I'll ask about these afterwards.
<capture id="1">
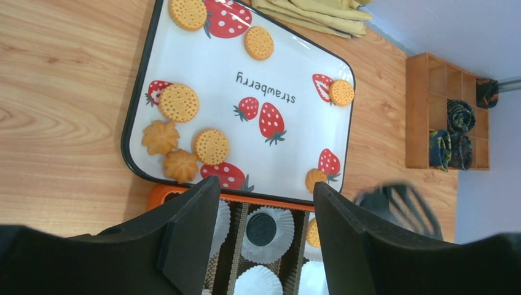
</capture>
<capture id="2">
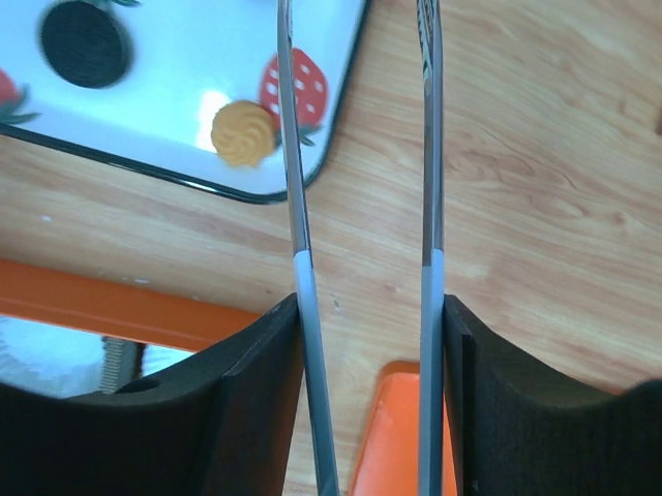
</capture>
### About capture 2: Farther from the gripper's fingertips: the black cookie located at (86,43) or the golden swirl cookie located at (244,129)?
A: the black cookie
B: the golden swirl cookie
A

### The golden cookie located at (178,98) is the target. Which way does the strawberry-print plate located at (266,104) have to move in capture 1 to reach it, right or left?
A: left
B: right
A

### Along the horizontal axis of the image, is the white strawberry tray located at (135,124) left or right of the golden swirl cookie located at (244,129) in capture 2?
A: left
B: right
A

